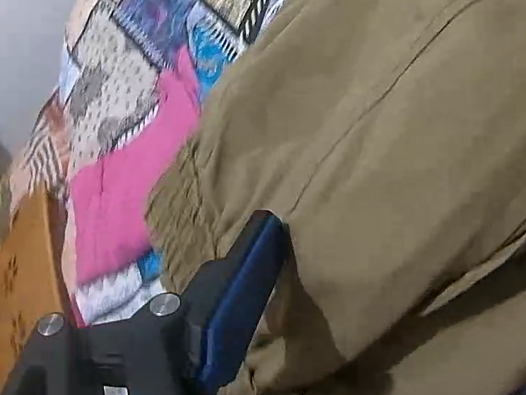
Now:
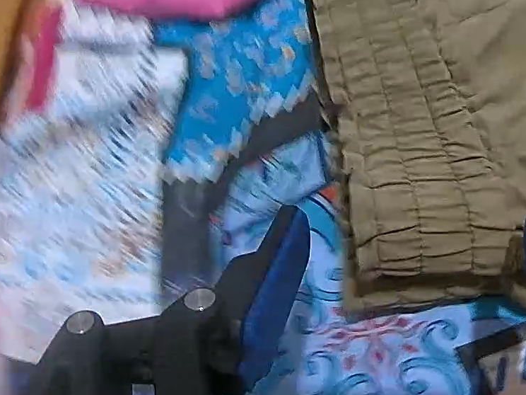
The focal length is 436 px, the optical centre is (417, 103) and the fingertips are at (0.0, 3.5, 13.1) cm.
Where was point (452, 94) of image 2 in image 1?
[207, 235]
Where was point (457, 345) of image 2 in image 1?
out of view
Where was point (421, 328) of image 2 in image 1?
out of view
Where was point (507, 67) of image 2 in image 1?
[239, 171]
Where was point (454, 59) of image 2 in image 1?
[203, 197]
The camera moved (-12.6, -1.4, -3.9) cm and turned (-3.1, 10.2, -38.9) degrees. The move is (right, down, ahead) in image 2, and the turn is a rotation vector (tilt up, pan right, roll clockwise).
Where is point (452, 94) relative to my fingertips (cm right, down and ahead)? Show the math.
Same point in image 1: (207, 235)
Lens distortion: large, but it has little effect on this depth
With the camera's turn undone = (207, 235) rotated by (3.1, -10.2, 38.9) degrees = (73, 20)
Parallax in x = 73 - 452 = -379 px
Pixels from centre = 73 - 417 = -344 px
Depth = (focal length * move right - pixels from centre * move ahead) / parallax = (436 * (-12.6) - (-344) * (-3.9)) / (-379) = (-5493.6 - 1341.6) / (-379) = -6835.2 / (-379) = 18.0 cm
Right of the camera = (x - centre x) * depth / focal length = (452 - 417) * 18.0 / 436 = 1.4 cm
Down from the camera = (y - centre y) * depth / focal length = (94 - 103) * 18.0 / 436 = -0.4 cm
Offset = (right, down, depth) - fingertips = (1.4, -0.4, 18.0) - (0.0, 3.5, 13.1) = (1.4, -3.9, 4.9) cm
Would the fingertips close on that exact spot? no
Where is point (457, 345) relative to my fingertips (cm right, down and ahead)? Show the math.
Same point in image 1: out of view, so can't triangulate
Estimated depth ~ 14.0 cm
Right of the camera ~ 1.5 cm
Down from the camera ~ 8.7 cm
Offset = (right, down, depth) - fingertips = (1.5, 8.7, 14.0) - (0.0, 3.5, 13.1) = (1.5, 5.2, 0.9) cm
Would the fingertips close on that exact spot? no
